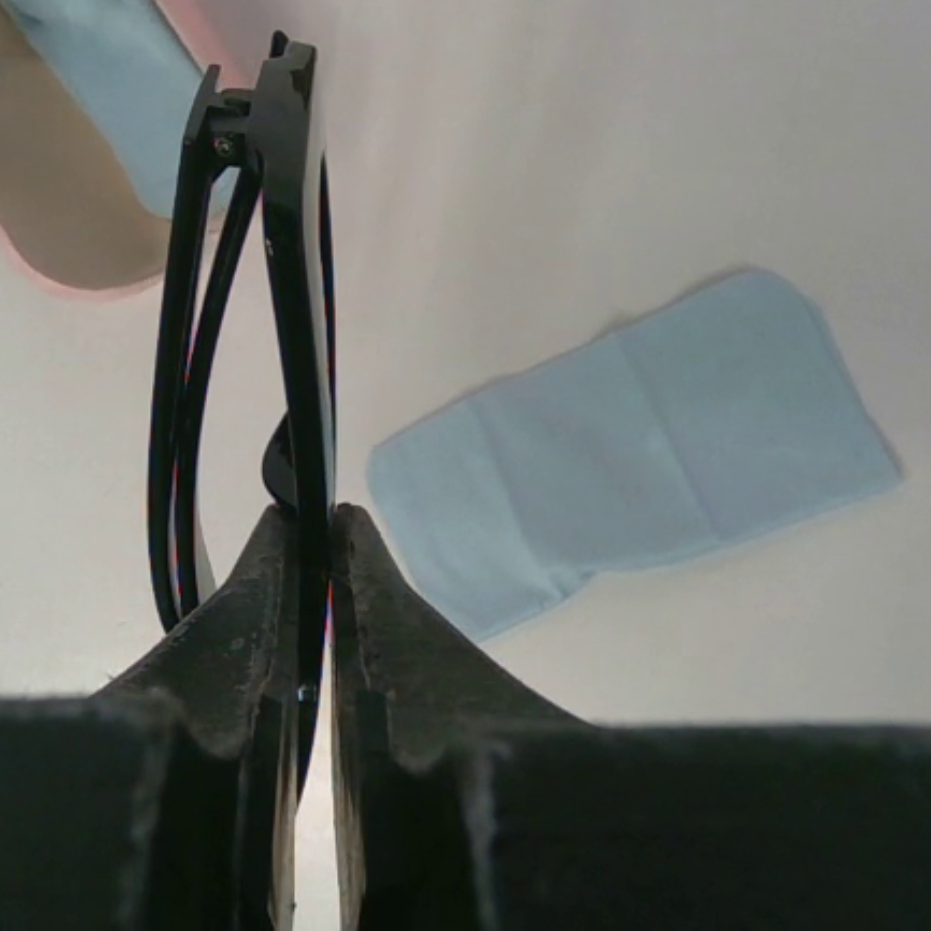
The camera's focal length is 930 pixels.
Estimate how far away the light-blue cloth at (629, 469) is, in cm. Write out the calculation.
Real size ≈ 6.6 cm
Opposite edges: (576, 351), (671, 562)
Size in the image = √((671 − 576)² + (562 − 351)²) = 231 px
Distance = focal length × real size ÷ size in the image = 930 × 6.6 ÷ 231 = 26.6 cm
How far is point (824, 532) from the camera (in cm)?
25.0
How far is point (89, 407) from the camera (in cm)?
32.5
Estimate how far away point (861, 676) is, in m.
0.25
